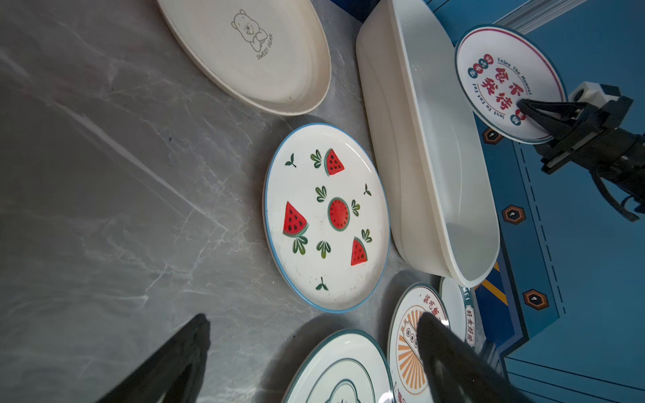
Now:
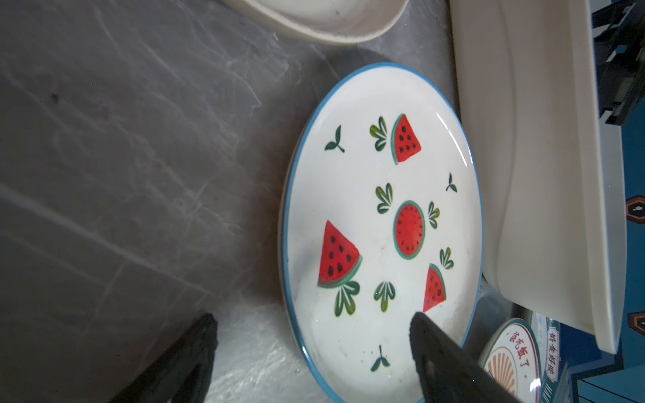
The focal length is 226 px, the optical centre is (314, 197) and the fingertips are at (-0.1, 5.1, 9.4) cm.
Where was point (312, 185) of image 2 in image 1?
[278, 182]
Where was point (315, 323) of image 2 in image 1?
[282, 252]
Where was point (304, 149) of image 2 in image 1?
[273, 164]
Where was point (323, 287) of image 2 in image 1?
[286, 235]
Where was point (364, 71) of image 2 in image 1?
[306, 126]
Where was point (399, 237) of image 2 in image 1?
[332, 217]
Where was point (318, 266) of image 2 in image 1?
[282, 223]
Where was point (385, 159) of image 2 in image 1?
[321, 173]
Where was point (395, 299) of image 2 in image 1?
[331, 253]
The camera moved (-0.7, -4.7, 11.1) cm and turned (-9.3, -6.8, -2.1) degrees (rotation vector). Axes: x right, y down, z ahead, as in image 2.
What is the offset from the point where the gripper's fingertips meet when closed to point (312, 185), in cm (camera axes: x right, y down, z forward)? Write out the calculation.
Same point in image 1: (278, 182)
Lens distortion: small
With the camera's turn undone = (278, 182) rotated by (9.3, 6.8, 2.1) degrees = (306, 144)
Parallax in y = 144 - 185 = -41 px
Pixels from centre = 144 - 197 = -53 px
Depth = (focal length * move down - pixels from centre * move ahead) / parallax = (226 * (-4.7) - (-53) * 11.1) / (-41) = (-1062.2 - (-588.3)) / (-41) = -473.9 / (-41) = 11.6 cm
Right of the camera = (x - centre x) * depth / focal length = (312 - 314) * 11.6 / 226 = -0.1 cm
Down from the camera = (y - centre y) * depth / focal length = (185 - 197) * 11.6 / 226 = -0.6 cm
From the fingertips = (right, down, depth) - fingertips = (-0.1, -0.6, 11.6) - (-0.1, 5.1, 9.4) = (0.0, -5.7, 2.2) cm
Would the fingertips close on that exact spot? no
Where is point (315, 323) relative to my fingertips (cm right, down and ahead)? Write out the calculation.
Same point in image 1: (282, 252)
Lens distortion: small
With the camera's turn undone = (282, 252) rotated by (9.3, 6.8, 2.1) degrees = (308, 213)
Parallax in y = 213 - 323 = -110 px
Pixels from centre = 213 - 197 = 16 px
Depth = (focal length * move down - pixels from centre * move ahead) / parallax = (226 * (-4.7) - 16 * 11.1) / (-110) = (-1062.2 - 177.6) / (-110) = -1239.8 / (-110) = 11.3 cm
Right of the camera: about 0.1 cm
Down from the camera: about 5.9 cm
From the fingertips = (right, down, depth) - fingertips = (0.1, 5.9, 11.3) - (-0.1, 5.1, 9.4) = (0.2, 0.8, 1.9) cm
Would the fingertips close on that exact spot? maybe
